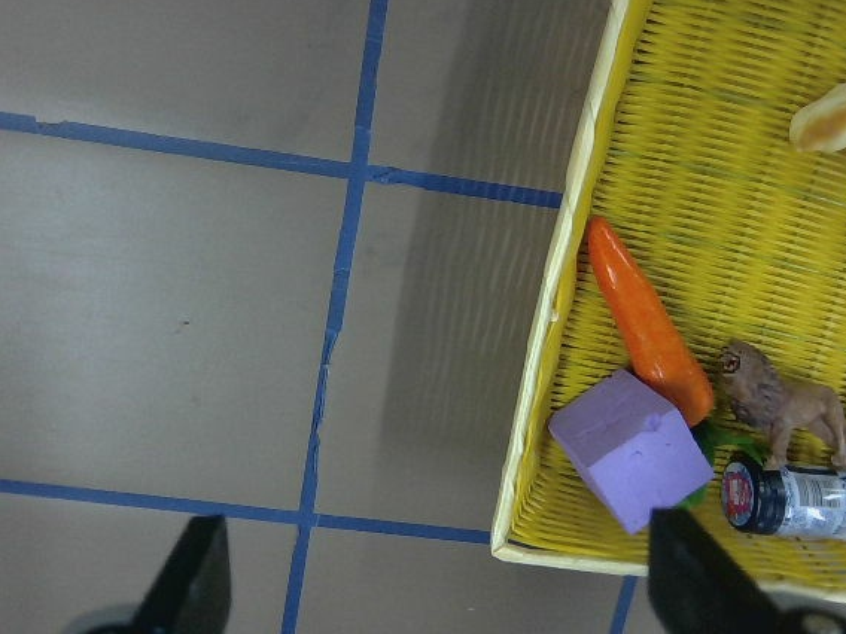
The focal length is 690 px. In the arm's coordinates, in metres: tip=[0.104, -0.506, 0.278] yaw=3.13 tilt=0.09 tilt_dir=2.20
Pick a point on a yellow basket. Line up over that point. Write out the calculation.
Yellow basket: pixel (732, 27)
Going straight down, the gripper lands at: (381, 293)
Offset right in the image: about 0.205 m
Offset up in the image: about 0.154 m
Image right, in the arm's axes = (cos(yaw), sin(yaw)) = (cos(3.13), sin(3.13)) = (-1.000, 0.012)
Image up, in the arm's axes = (-sin(yaw), cos(yaw)) = (-0.012, -1.000)
Move = offset right * image right + offset up * image up = 0.205 * (-1.000, 0.012) + 0.154 * (-0.012, -1.000) = (-0.207, -0.152) m
Goal = tip + move = (0.104, -0.506) + (-0.207, -0.152) = (-0.103, -0.658) m
Length of the move = sqrt((-0.207)^2 + (-0.152)^2) = 0.257 m
Lined up already (within 0.02 m)? 0.257 >= 0.02, so no
